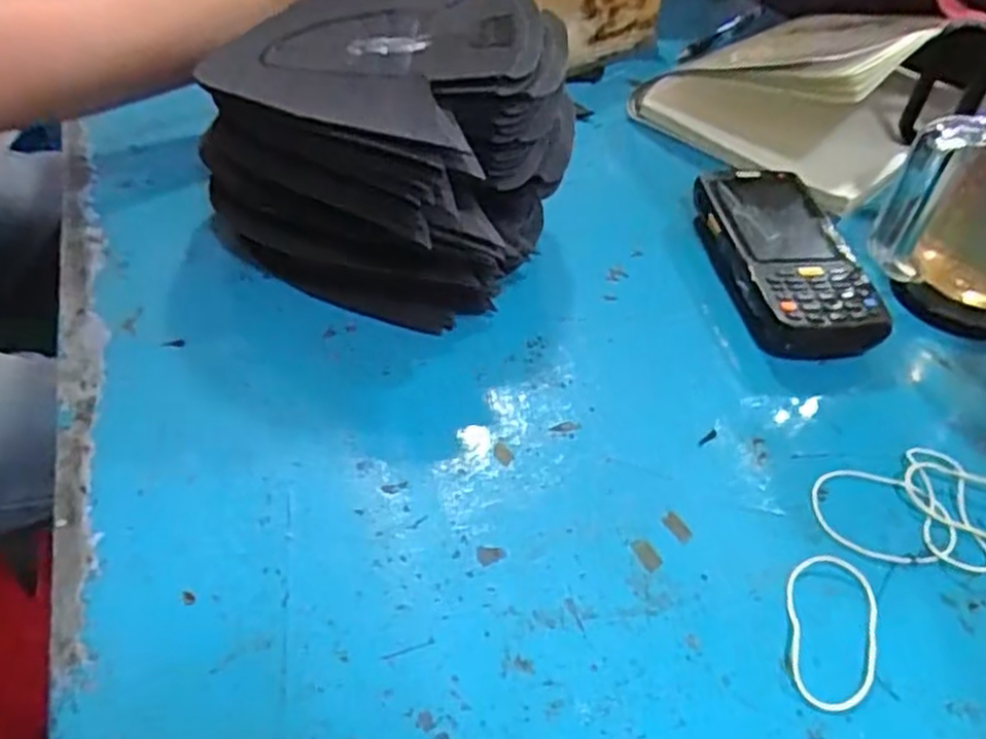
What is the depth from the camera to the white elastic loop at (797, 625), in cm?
30.5
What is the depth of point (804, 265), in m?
0.44
